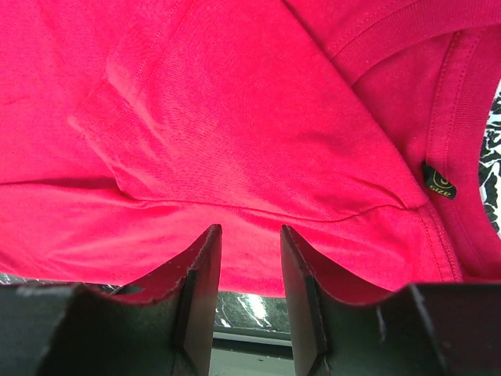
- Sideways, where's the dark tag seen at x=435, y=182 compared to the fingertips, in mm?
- right: 99 millimetres
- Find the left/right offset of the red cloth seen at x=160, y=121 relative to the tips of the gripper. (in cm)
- left: 6.0 centimetres
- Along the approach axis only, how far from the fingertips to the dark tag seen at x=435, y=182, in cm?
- around 2.6 centimetres
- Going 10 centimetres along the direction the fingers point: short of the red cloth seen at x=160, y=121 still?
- no
